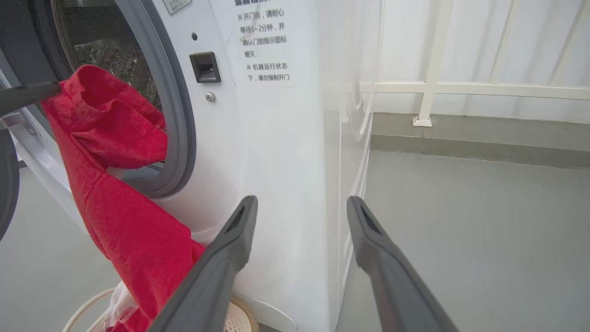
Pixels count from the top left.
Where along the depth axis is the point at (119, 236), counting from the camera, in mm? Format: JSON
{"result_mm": 243}
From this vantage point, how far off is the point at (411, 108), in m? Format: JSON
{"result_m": 0.978}
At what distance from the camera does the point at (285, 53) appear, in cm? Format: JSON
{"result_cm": 13.2}
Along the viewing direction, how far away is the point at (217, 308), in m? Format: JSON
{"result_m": 0.063}
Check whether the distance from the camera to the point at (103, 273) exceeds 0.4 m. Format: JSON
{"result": true}
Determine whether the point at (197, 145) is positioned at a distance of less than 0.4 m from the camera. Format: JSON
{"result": true}
